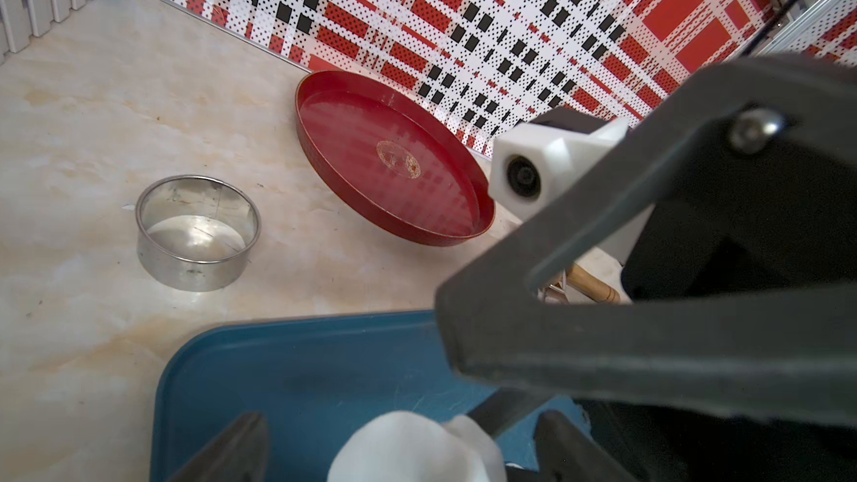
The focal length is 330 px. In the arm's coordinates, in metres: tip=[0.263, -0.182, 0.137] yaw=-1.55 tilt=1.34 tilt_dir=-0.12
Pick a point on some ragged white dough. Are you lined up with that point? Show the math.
Ragged white dough: at (417, 474)
Spot straight below the gripper: (387, 437)
Offset right in the image ≈ 0.007 m
Offset up in the image ≈ -0.009 m
Image right, in the arm's axes = (cos(yaw), sin(yaw)) = (cos(-1.55), sin(-1.55)) = (0.021, -1.000)
Image up, in the arm's axes = (-sin(yaw), cos(yaw)) = (1.000, 0.021)
Move = offset right × image right + offset up × image up = 0.007 × (0.021, -1.000) + (-0.009) × (1.000, 0.021) = (-0.009, -0.007) m
Target = tip + move = (0.263, -0.182) + (-0.009, -0.007) = (0.254, -0.189) m
Length of the move = √((-0.009)² + (-0.007)²) = 0.011 m
Lined up (within 0.02 m)? 0.011 < 0.02, so yes
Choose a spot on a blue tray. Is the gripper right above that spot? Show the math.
Blue tray: at (323, 373)
Spot straight below the gripper: (387, 437)
Offset right in the image ≈ 0.009 m (measured in the arm's xy plane; from this camera angle, the point appears left of the landing spot)
Offset up in the image ≈ 0.072 m
Image right, in the arm's axes = (cos(yaw), sin(yaw)) = (cos(-1.55), sin(-1.55)) = (0.021, -1.000)
Image up, in the arm's axes = (-sin(yaw), cos(yaw)) = (1.000, 0.021)
Move = offset right × image right + offset up × image up = 0.009 × (0.021, -1.000) + 0.072 × (1.000, 0.021) = (0.072, -0.007) m
Target = tip + move = (0.263, -0.182) + (0.072, -0.007) = (0.335, -0.189) m
Length of the move = √(0.072² + (-0.007)²) = 0.072 m
Lined up (within 0.02 m)? 0.072 ≥ 0.02, so no
